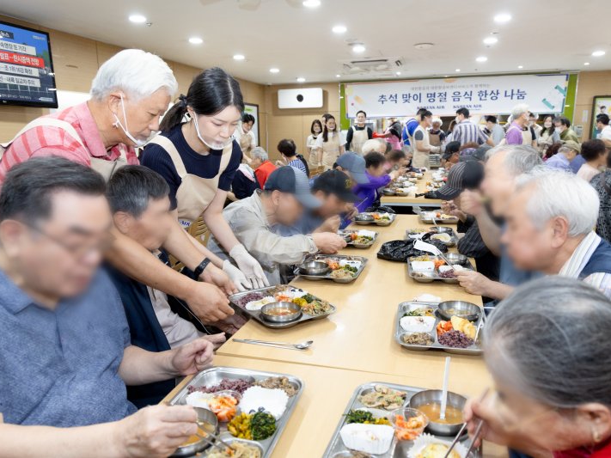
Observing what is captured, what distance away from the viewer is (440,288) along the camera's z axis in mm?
2674

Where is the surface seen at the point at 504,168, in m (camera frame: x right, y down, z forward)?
(0.75, -0.23, 1.63)

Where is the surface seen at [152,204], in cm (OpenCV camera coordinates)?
(-48, -8, 136)

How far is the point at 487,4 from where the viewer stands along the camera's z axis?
19.1 ft

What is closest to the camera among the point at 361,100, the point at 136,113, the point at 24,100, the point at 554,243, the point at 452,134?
the point at 554,243

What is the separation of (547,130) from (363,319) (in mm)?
11524

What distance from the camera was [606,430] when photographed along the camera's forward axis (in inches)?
29.3

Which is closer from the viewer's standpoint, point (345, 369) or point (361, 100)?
point (345, 369)

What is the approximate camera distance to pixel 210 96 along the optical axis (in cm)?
229

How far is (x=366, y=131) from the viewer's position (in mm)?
10347

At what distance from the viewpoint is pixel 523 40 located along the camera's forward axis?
319 inches

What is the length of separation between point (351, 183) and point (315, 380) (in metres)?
1.84

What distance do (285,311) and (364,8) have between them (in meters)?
5.06

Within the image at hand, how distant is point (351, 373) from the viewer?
5.64 feet

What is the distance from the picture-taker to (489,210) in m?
1.01

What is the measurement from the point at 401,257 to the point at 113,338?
87.5 inches

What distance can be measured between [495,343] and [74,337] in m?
1.03

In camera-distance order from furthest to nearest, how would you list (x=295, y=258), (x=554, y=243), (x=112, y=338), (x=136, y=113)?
(x=295, y=258), (x=136, y=113), (x=112, y=338), (x=554, y=243)

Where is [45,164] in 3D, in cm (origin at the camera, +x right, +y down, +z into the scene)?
(-44, -11, 72)

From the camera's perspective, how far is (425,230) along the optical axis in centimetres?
420

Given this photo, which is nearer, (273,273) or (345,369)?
(345,369)

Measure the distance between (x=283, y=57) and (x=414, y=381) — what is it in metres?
8.97

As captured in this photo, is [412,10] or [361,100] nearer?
[412,10]
